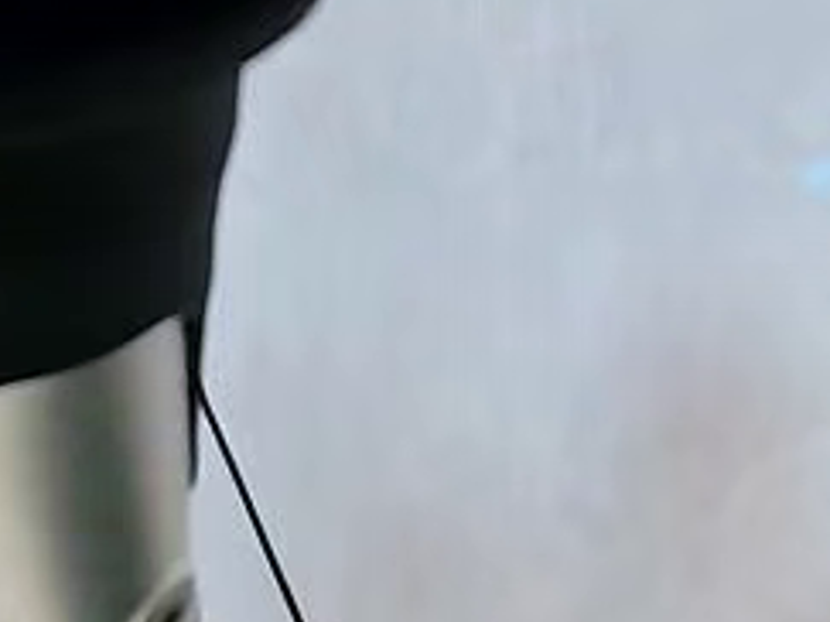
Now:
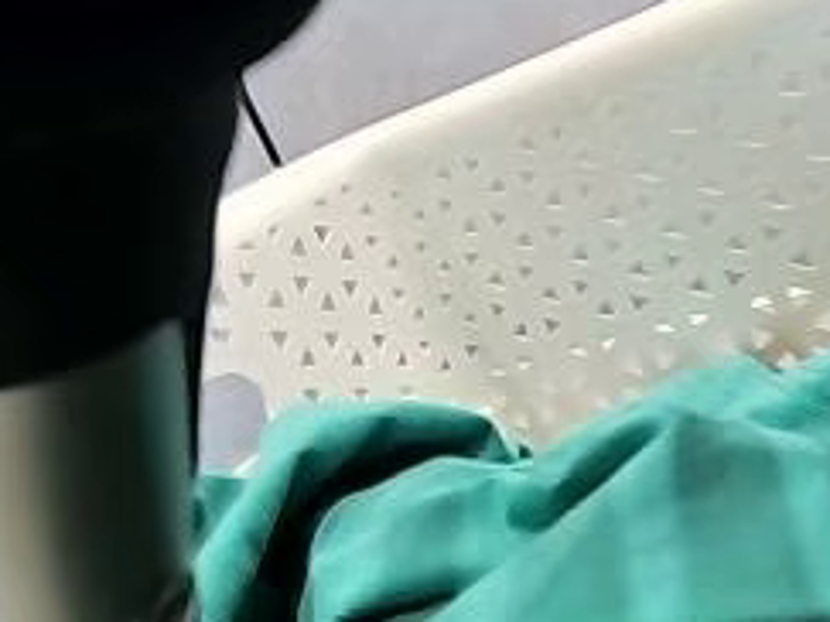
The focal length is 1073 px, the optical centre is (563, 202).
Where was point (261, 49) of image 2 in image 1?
on the gripper
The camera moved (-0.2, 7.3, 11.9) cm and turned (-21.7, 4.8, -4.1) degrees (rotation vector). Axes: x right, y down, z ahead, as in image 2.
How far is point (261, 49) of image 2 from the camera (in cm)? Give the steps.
Match in image 1: it moves with the camera, so can't triangulate
Estimated depth ≈ 6.2 cm
